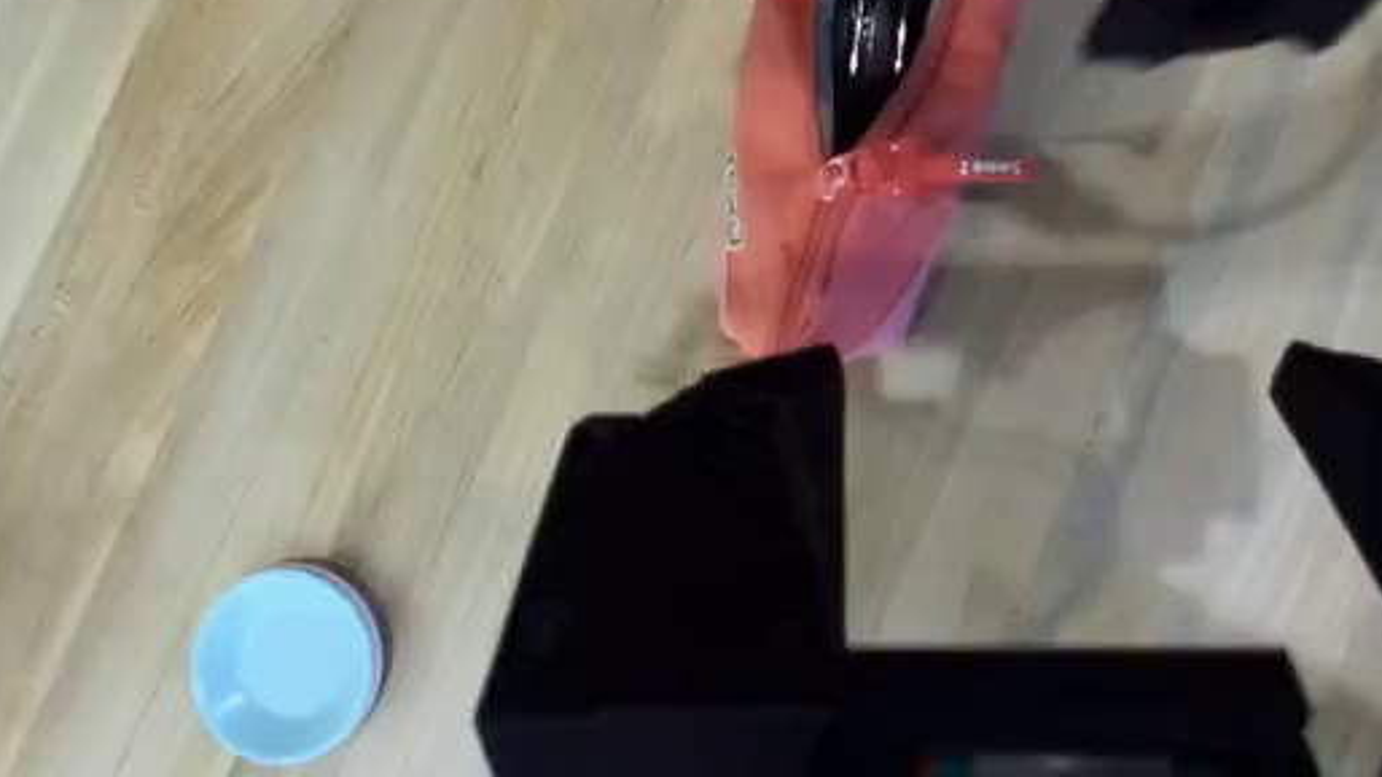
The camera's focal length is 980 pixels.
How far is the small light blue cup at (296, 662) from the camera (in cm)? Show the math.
Physical size ≈ 8.5 cm
Edges: (189, 662), (388, 662)
Apparent size = 388 - 189 = 199 px
Depth = focal length * physical size / apparent size = 980 * 8.5 / 199 = 41.9 cm
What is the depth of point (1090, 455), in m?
0.397
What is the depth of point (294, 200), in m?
0.434
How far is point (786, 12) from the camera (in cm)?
36.0
